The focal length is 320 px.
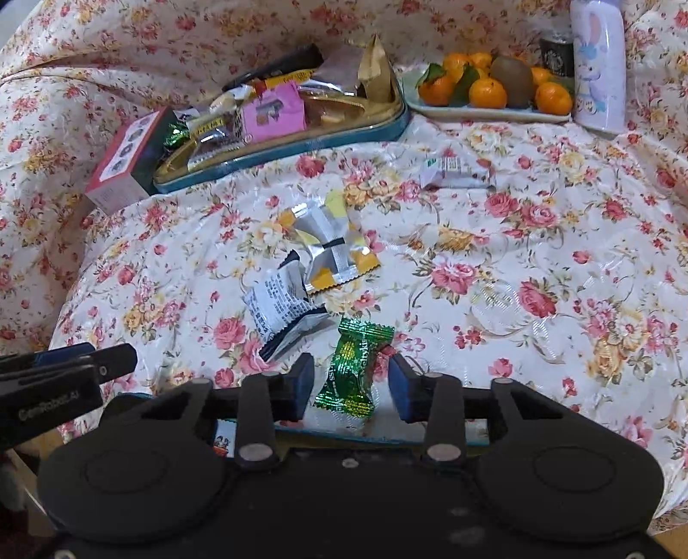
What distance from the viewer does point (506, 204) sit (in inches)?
8.77

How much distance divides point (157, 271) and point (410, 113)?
0.292 meters

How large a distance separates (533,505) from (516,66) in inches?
14.68

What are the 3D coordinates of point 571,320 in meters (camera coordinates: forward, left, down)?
(0.167, -0.137, 0.024)

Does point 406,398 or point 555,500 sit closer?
point 555,500

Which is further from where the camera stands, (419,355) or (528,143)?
(528,143)

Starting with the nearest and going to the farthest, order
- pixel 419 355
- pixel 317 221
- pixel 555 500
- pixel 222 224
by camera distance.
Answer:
1. pixel 555 500
2. pixel 419 355
3. pixel 317 221
4. pixel 222 224

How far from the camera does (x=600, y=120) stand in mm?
230

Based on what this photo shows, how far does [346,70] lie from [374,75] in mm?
62

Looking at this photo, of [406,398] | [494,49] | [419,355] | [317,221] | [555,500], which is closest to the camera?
[555,500]

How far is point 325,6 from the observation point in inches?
11.08

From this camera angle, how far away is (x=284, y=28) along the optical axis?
313mm

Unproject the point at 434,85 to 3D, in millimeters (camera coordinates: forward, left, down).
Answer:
(279, -84, -201)

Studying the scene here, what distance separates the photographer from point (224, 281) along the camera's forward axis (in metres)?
0.243

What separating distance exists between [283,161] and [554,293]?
10.06 inches

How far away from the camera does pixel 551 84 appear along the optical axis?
0.246m

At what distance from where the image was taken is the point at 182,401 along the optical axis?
2.91 inches

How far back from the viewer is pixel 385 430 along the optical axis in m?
0.162

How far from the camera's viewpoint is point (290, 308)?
18.9cm

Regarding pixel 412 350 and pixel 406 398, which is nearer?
pixel 406 398

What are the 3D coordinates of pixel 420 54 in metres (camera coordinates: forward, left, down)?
(0.348, -0.092, -0.306)

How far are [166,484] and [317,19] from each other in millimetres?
449

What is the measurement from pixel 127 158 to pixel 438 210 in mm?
364
